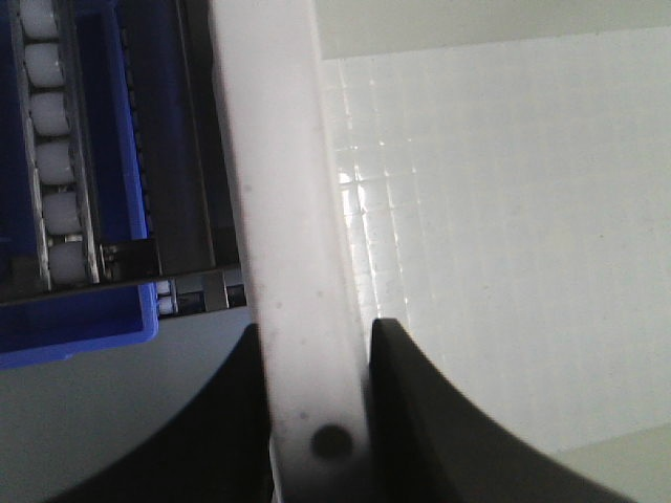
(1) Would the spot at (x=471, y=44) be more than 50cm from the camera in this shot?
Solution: no
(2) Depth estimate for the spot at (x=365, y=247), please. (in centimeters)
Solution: approximately 30.0cm
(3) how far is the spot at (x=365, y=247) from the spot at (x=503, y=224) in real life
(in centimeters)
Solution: approximately 8.8cm
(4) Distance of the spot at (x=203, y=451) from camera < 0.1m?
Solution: yes
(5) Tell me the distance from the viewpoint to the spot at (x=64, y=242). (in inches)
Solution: approximately 14.3in
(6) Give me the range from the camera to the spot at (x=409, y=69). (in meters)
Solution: approximately 0.308m
